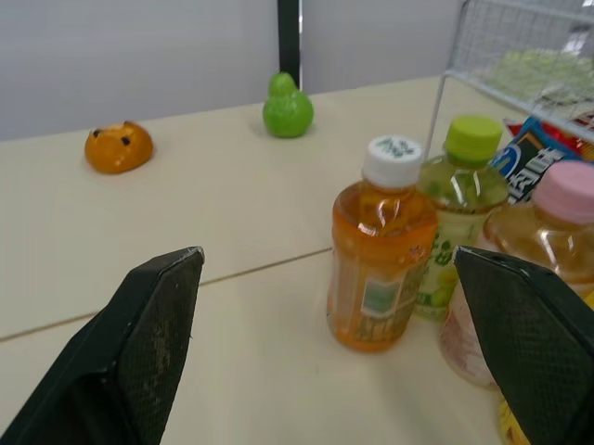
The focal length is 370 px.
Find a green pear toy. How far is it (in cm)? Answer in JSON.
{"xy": [288, 111], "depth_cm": 50.2}
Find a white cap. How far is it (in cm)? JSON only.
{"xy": [393, 162], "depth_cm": 18.6}
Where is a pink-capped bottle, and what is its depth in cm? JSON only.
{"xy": [548, 231], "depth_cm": 17.7}
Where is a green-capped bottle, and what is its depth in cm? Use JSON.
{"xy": [465, 187], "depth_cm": 22.0}
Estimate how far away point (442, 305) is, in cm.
27.6
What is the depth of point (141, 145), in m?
0.462
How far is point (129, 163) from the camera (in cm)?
45.2
